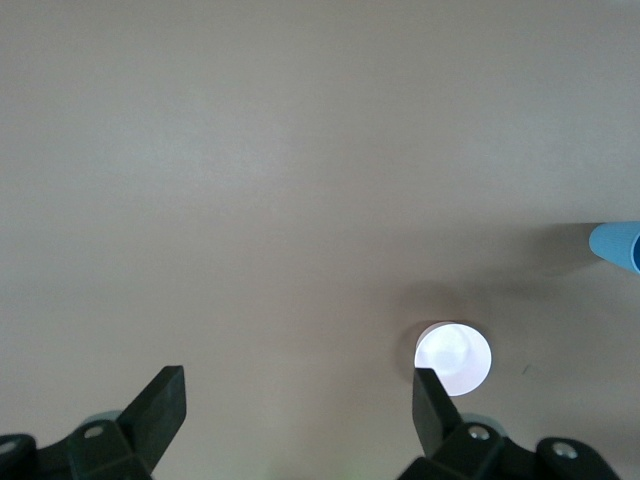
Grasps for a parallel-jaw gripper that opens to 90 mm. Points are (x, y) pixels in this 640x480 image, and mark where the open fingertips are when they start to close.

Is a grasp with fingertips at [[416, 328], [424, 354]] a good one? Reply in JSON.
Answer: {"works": false, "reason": "off_balance"}

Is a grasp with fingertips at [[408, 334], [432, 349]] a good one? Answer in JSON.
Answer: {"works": true}

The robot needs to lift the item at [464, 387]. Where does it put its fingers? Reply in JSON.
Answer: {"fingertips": [[465, 343], [483, 328]]}

